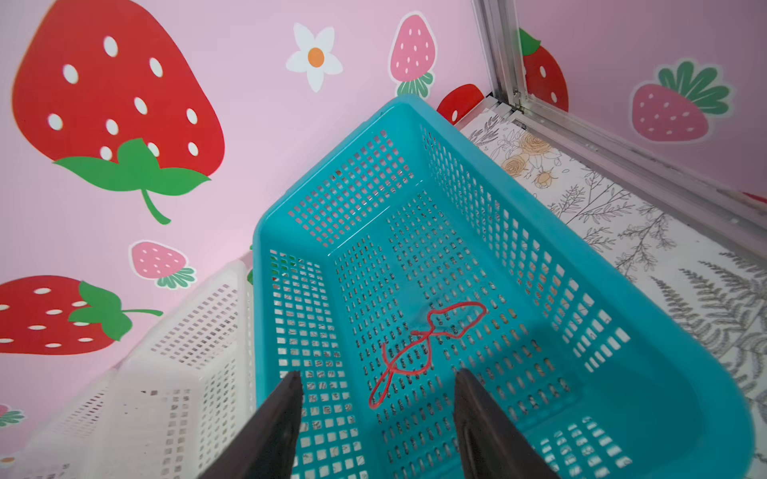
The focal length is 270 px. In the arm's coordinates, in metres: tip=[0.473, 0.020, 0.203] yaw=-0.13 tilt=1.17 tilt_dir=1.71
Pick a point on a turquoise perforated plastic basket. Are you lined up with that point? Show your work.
Turquoise perforated plastic basket: at (684, 398)
Spot straight below the gripper: (492, 415)
Gap right in the picture ≈ 0.099 m
Gap up in the picture ≈ -0.002 m
Picture right, in the arm's axes = (cos(yaw), sin(yaw)) = (cos(-0.13), sin(-0.13)) = (0.992, -0.130)
Picture up, in the arm's axes = (-sin(yaw), cos(yaw)) = (0.130, 0.992)
Move = gap right × picture right + gap up × picture up = 0.099 × (0.992, -0.130) + (-0.002) × (0.130, 0.992) = (0.098, -0.015) m
New position = tip + move = (0.473, 0.020) + (0.098, -0.015) = (0.571, 0.005) m
Distance to move = √(0.098² + (-0.015)²) = 0.099 m
Lined up (within 0.02 m)? 0.099 ≥ 0.02, so no
